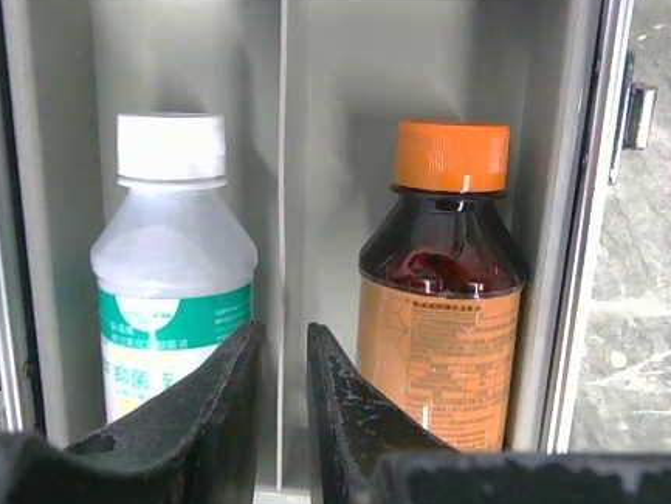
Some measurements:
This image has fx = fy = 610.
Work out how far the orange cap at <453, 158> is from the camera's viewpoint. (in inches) I'd estimate 6 in.
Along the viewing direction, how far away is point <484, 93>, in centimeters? Estimated at 18 cm.
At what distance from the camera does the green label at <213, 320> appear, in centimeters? That's 16 cm.
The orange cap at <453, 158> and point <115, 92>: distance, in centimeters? 11 cm or so.
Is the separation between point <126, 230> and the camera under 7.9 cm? No
